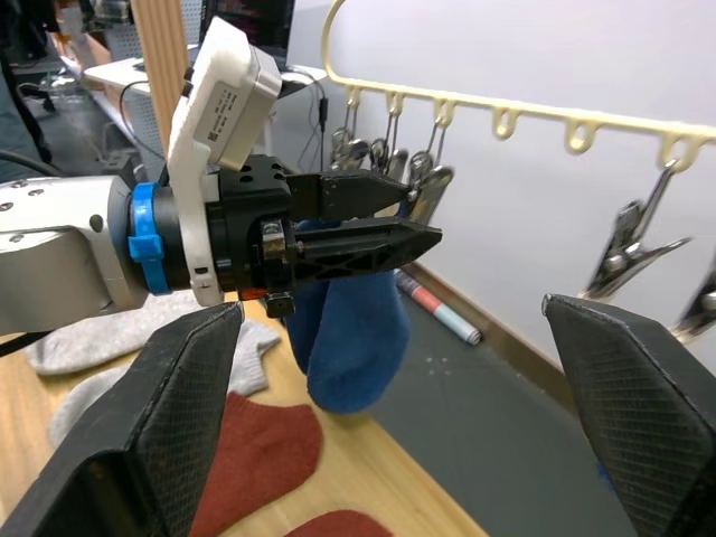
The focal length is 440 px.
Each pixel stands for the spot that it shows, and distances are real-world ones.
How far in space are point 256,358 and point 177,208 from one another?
0.251m

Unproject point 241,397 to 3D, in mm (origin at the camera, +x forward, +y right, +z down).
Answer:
(361, -97, 110)

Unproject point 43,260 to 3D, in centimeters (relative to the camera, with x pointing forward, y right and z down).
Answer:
(15.4, -11.3, -0.2)

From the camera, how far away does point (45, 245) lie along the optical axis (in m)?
0.152

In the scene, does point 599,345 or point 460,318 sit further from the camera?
point 460,318

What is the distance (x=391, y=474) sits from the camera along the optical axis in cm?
32.2

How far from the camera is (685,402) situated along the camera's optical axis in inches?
2.43

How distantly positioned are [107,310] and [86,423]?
140mm

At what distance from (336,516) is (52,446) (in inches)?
8.91

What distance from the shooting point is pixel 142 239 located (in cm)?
17.4

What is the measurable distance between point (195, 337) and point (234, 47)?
100 mm

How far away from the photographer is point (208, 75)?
13.7cm

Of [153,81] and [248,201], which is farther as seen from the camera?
[153,81]

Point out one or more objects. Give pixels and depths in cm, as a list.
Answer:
- blue sock (346,337): 29.6 cm

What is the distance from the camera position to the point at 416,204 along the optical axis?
0.721 feet

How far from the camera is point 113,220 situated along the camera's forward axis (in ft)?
0.555

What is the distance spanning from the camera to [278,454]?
32.7 centimetres

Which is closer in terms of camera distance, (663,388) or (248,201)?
(663,388)
